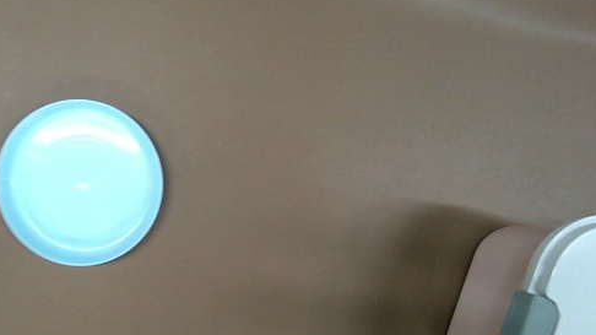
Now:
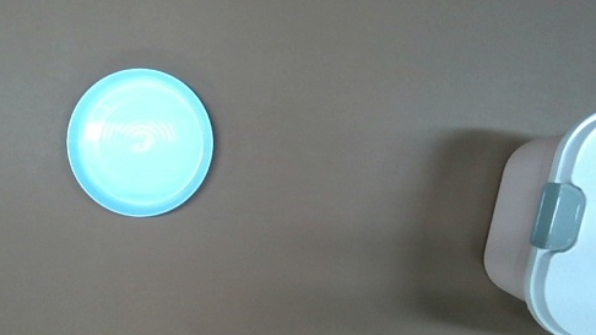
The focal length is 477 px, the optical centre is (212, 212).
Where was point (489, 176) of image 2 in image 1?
[459, 257]
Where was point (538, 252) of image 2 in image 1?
out of view
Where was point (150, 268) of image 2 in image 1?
[79, 320]
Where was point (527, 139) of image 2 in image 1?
[503, 224]
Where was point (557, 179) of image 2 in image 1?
[530, 289]
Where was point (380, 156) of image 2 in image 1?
[345, 224]
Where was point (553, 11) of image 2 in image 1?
[543, 90]
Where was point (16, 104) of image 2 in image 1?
out of view
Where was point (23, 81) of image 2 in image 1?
out of view
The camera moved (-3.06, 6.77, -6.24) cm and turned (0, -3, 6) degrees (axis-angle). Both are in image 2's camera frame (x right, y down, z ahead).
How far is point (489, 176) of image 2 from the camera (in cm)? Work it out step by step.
Same point in image 1: (459, 257)
Lens distortion: small
Without the rotation = (459, 257) rotated by (0, 3, -6) degrees = (495, 230)
Disparity in y = 230 − 176 = 54 px
Pixels from centre = 230 − 212 = 18 px
Depth = (focal length × move down − pixels from centre × move ahead) ÷ disparity = (477 × 6.77 − 18 × (-6.24)) ÷ 54 = (3229.29 − (-112.32)) ÷ 54 = 3341.61 ÷ 54 = 61.9 cm
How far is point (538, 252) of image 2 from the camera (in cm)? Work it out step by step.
Same point in image 1: out of view, so can't triangulate
Estimated depth ≈ 46.5 cm
